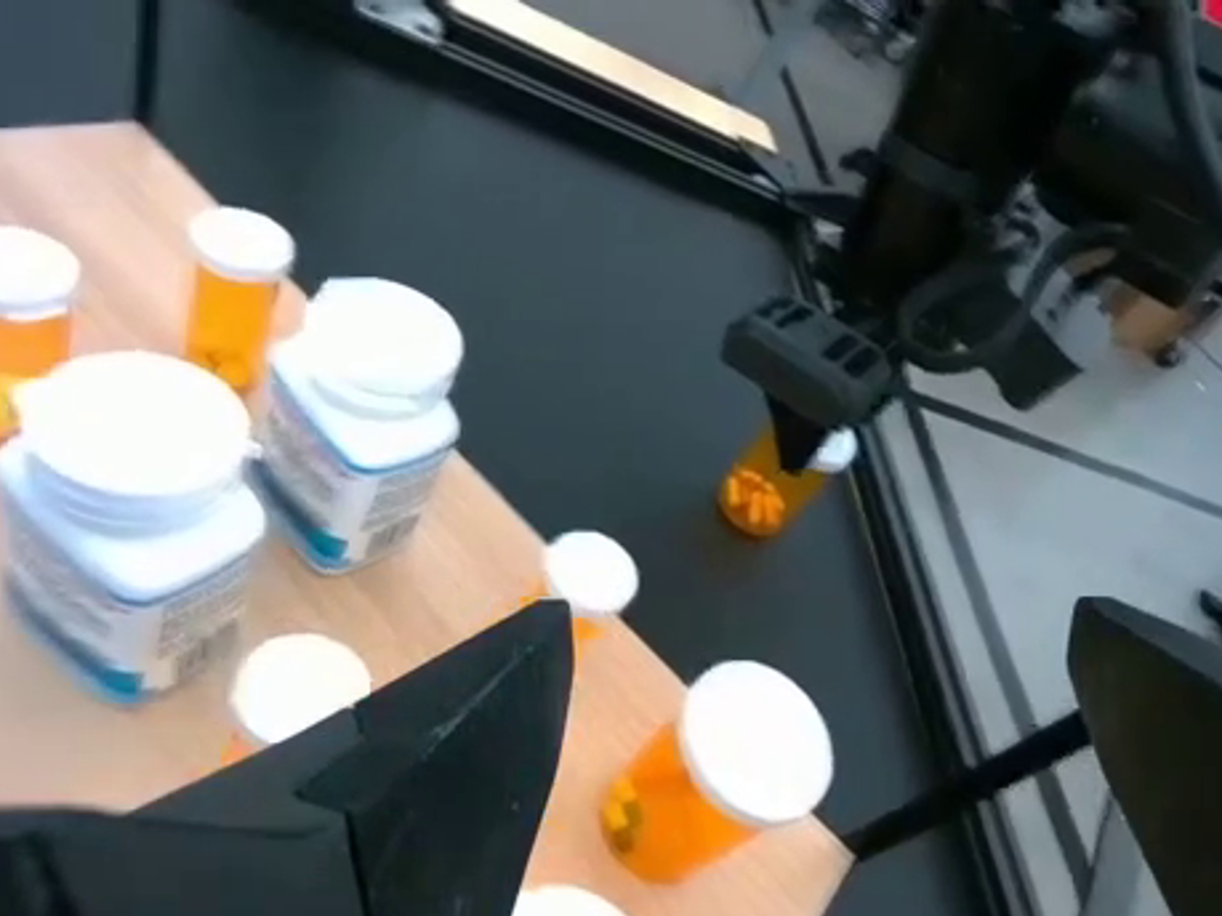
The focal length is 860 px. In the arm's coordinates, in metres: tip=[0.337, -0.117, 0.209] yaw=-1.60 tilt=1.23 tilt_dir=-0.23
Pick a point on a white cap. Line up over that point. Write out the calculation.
White cap: at (752, 728)
Spot straight below the gripper: (529, 912)
Gap right in the image ≈ 0.052 m
Gap up in the image ≈ 0.058 m
Image right, in the arm's axes = (cos(yaw), sin(yaw)) = (cos(-1.60), sin(-1.60)) = (-0.029, -1.000)
Image up, in the arm's axes = (-sin(yaw), cos(yaw)) = (1.000, -0.029)
Move = gap right × image right + gap up × image up = 0.052 × (-0.029, -1.000) + 0.058 × (1.000, -0.029) = (0.056, -0.054) m
New position = tip + move = (0.337, -0.117) + (0.056, -0.054) = (0.393, -0.171) m
Distance to move = √(0.056² + (-0.054)²) = 0.078 m
Already lined up (within 0.02 m)? 0.078 ≥ 0.02, so no
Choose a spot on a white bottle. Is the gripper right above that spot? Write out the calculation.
White bottle: at (363, 424)
Spot straight below the gripper: (529, 912)
Gap right in the image ≈ -0.069 m
Gap up in the image ≈ 0.112 m
Image right, in the arm's axes = (cos(yaw), sin(yaw)) = (cos(-1.60), sin(-1.60)) = (-0.029, -1.000)
Image up, in the arm's axes = (-sin(yaw), cos(yaw)) = (1.000, -0.029)
Move = gap right × image right + gap up × image up = -0.069 × (-0.029, -1.000) + 0.112 × (1.000, -0.029) = (0.114, 0.066) m
New position = tip + move = (0.337, -0.117) + (0.114, 0.066) = (0.451, -0.051) m
Distance to move = √(0.114² + 0.066²) = 0.132 m
Lined up (within 0.02 m)? 0.132 ≥ 0.02, so no
